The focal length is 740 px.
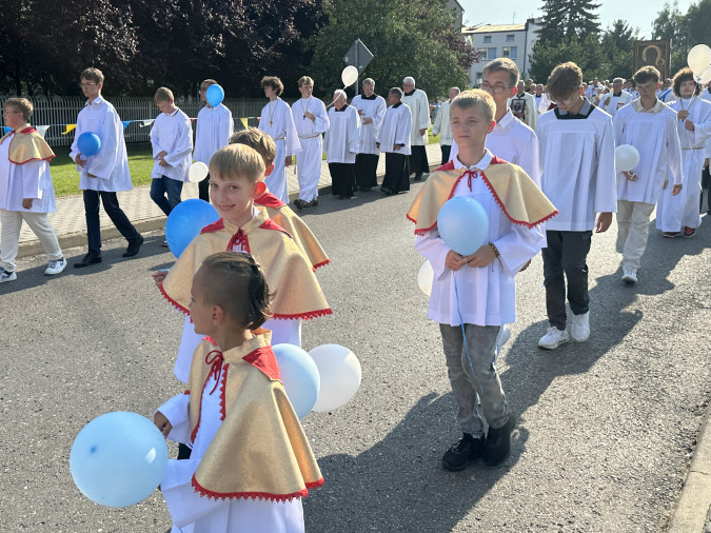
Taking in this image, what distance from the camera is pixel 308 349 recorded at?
5.35 meters

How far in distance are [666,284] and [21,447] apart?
20.9ft

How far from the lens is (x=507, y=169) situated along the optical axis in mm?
3708

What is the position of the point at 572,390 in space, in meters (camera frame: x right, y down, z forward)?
(1.43, 0.81, 5.06)

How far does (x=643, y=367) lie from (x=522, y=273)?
110 inches

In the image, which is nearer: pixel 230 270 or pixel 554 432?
pixel 230 270

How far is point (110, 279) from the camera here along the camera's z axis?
779cm

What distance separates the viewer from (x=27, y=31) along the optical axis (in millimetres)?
22026

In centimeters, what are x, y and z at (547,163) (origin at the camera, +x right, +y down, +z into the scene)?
(151, -81, 596)

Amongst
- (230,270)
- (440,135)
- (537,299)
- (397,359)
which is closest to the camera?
(230,270)

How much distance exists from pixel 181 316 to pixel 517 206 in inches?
148

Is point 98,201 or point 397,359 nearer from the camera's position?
point 397,359

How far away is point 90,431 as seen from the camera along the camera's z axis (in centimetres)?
195

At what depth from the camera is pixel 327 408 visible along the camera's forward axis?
2.74 m

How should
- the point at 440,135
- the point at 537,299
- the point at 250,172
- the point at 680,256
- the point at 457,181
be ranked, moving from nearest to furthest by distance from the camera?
the point at 250,172 < the point at 457,181 < the point at 537,299 < the point at 680,256 < the point at 440,135

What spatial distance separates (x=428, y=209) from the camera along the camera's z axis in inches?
152

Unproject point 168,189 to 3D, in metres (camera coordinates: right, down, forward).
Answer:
(-2.48, -1.02, 9.66)

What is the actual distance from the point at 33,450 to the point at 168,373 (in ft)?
4.19

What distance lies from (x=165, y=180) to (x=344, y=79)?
852 centimetres

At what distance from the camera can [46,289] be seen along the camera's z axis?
7.33 meters

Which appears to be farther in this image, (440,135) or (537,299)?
(440,135)

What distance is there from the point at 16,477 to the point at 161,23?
82.6ft

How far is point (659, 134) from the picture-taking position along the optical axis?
25.8 feet
